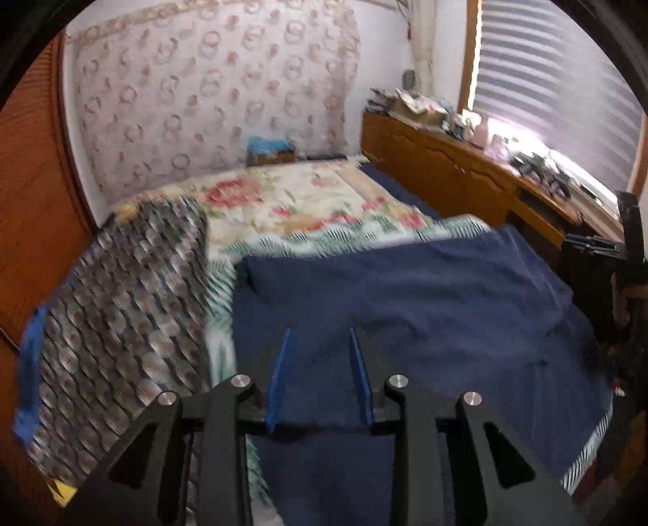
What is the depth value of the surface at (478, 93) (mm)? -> Its depth is about 1257 millimeters.
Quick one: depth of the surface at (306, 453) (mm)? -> It's about 156 millimeters away.
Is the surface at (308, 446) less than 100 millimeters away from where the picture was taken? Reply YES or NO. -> NO.
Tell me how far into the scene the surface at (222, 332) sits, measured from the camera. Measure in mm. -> Depth: 239 millimeters.
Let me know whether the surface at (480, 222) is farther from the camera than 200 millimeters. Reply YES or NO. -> YES.
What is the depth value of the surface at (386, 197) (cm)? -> 110.1 centimeters, roughly.
